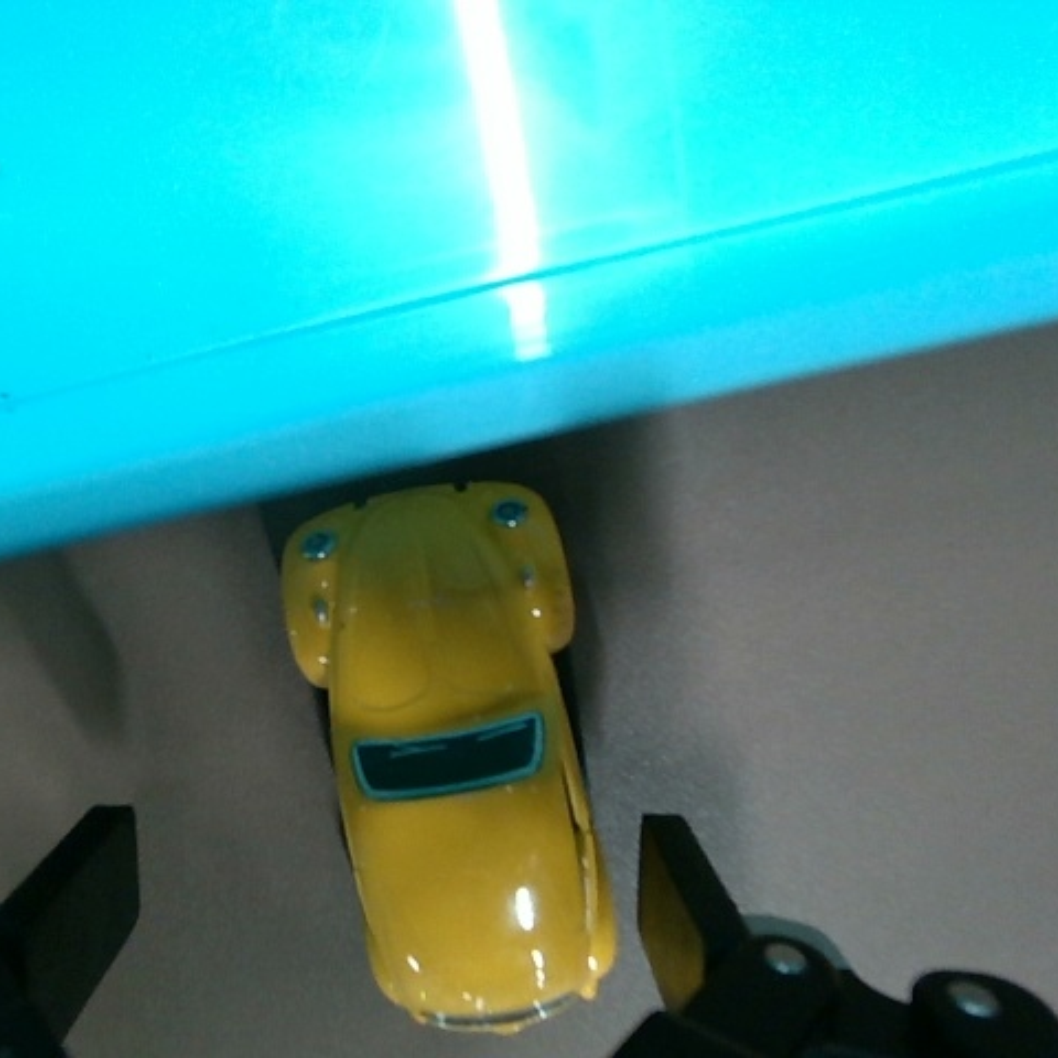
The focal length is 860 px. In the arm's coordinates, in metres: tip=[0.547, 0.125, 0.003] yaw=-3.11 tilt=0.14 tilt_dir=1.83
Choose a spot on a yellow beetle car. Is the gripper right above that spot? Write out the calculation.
Yellow beetle car: pixel (446, 761)
Spot straight below the gripper: (389, 861)
Offset right in the picture: about 0.011 m
Offset up in the picture: about 0.030 m
Picture right, in the arm's axes = (cos(yaw), sin(yaw)) = (cos(-3.11), sin(-3.11)) = (-1.000, -0.032)
Picture up, in the arm's axes = (-sin(yaw), cos(yaw)) = (0.032, -1.000)
Move = offset right * picture right + offset up * picture up = 0.011 * (-1.000, -0.032) + 0.030 * (0.032, -1.000) = (-0.010, -0.030) m
New position = tip + move = (0.547, 0.125) + (-0.010, -0.030) = (0.537, 0.095) m
Distance to move = sqrt((-0.010)^2 + (-0.030)^2) = 0.032 m
Lined up (within 0.02 m)? 0.032 >= 0.02, so no
